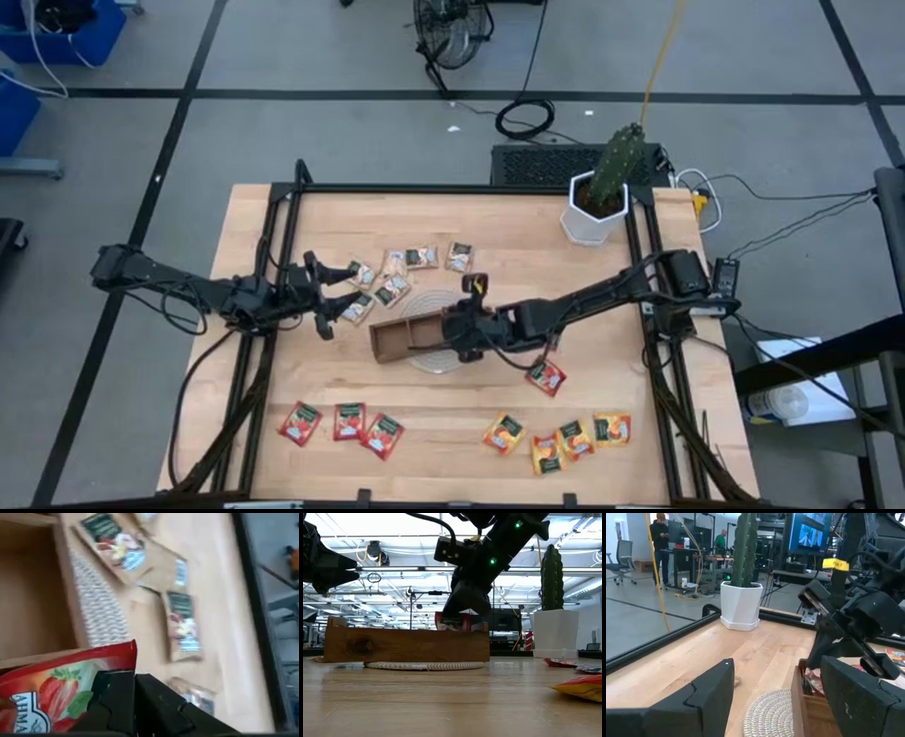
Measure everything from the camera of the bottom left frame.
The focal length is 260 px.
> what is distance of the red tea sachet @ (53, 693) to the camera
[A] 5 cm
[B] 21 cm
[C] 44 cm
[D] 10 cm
[D]
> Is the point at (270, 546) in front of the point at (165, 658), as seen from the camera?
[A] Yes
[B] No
[B]
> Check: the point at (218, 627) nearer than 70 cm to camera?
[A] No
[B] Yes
[B]
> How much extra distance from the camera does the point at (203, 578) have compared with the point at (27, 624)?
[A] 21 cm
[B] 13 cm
[A]
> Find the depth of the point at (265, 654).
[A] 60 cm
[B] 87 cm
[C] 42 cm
[C]
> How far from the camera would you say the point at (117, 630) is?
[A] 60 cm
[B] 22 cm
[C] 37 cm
[B]
